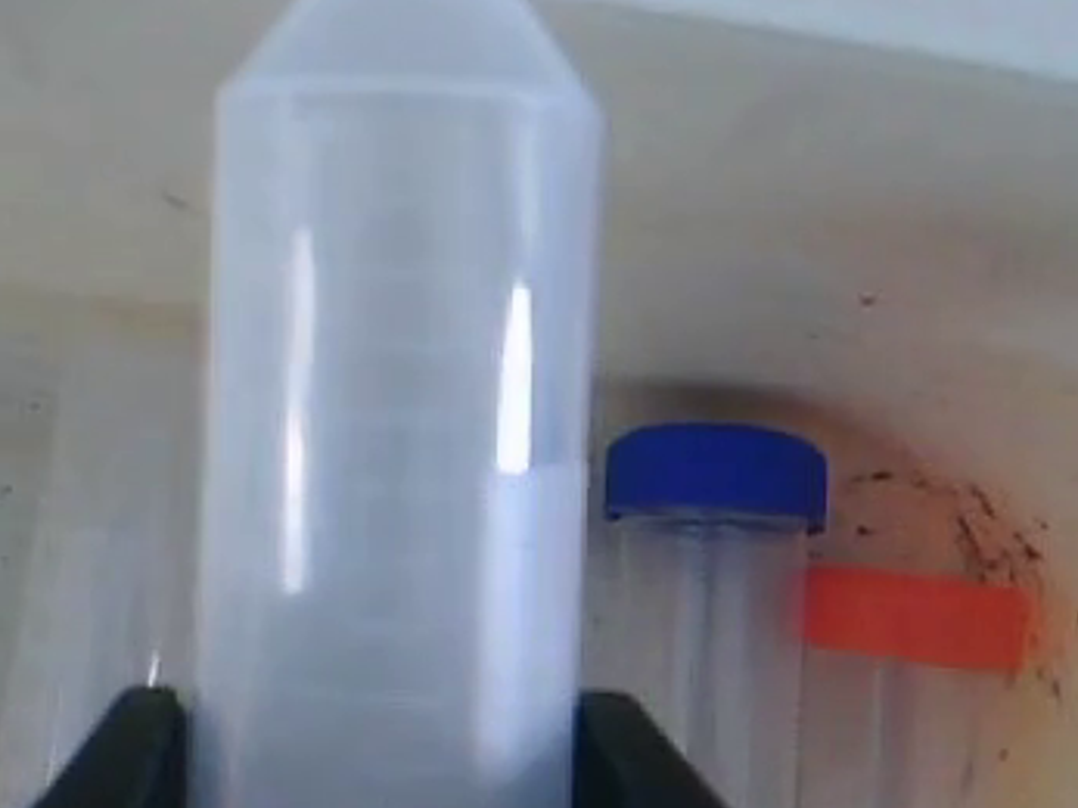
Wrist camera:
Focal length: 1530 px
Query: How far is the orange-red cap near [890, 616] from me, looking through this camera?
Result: Its depth is about 23.5 cm.
